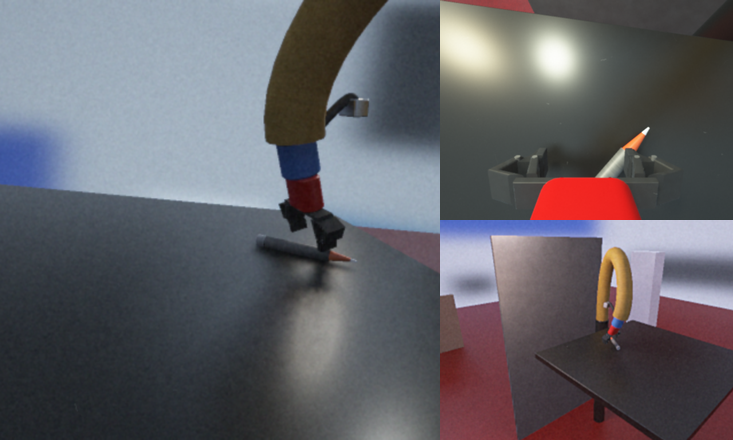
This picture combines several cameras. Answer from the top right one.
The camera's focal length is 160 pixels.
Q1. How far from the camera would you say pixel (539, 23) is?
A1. ~0.214m

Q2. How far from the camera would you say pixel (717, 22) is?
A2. ~0.292m

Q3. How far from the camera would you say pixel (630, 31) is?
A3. ~0.206m

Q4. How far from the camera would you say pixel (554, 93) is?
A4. ~0.200m

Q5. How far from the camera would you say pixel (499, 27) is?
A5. ~0.217m

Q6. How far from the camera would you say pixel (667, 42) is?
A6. ~0.202m

